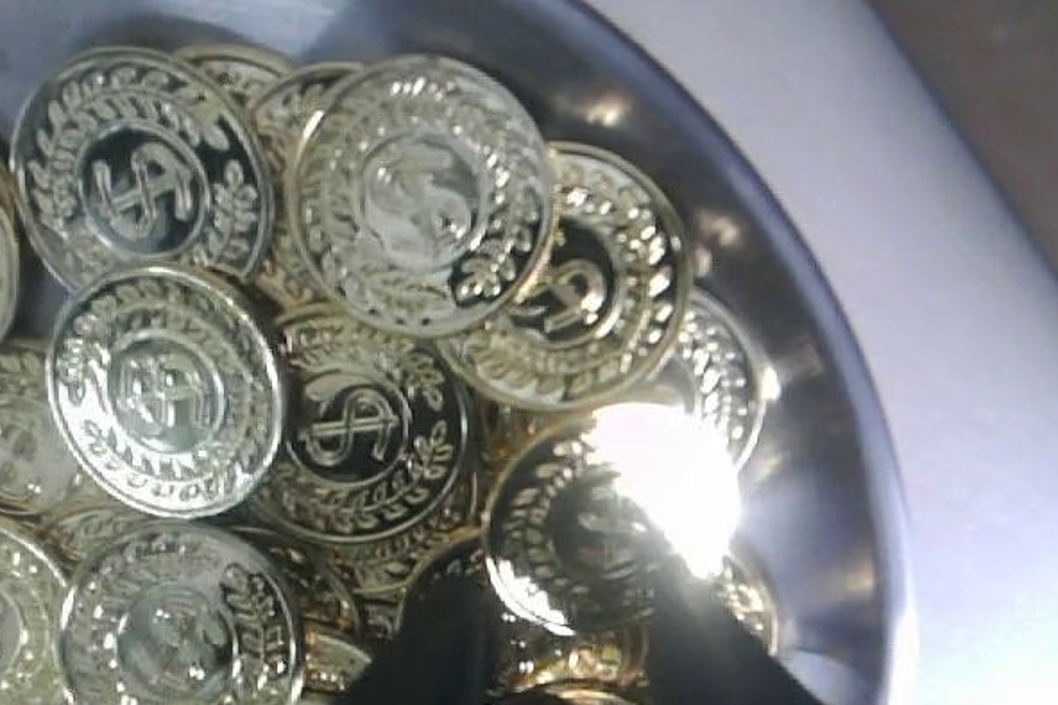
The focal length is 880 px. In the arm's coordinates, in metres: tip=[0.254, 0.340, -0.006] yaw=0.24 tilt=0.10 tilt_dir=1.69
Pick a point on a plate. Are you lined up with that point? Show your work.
Plate: at (833, 464)
Going straight down, the gripper lands at: (572, 644)
Error right in the picture ≈ 0.032 m
Error up in the picture ≈ 0.027 m
Picture right, in the arm's axes = (cos(yaw), sin(yaw)) = (cos(0.24), sin(0.24)) = (0.971, 0.238)
Picture up, in the arm's axes = (-sin(yaw), cos(yaw)) = (-0.238, 0.971)
Move = error right · picture right + error up · picture up = 0.032 · (0.971, 0.238) + 0.027 · (-0.238, 0.971) = (0.025, 0.034) m
New position = tip + move = (0.254, 0.340) + (0.025, 0.034) = (0.279, 0.374) m
Distance to move = √(0.025² + 0.034²) = 0.042 m
Lined up (within 0.02 m)? 0.042 ≥ 0.02, so no
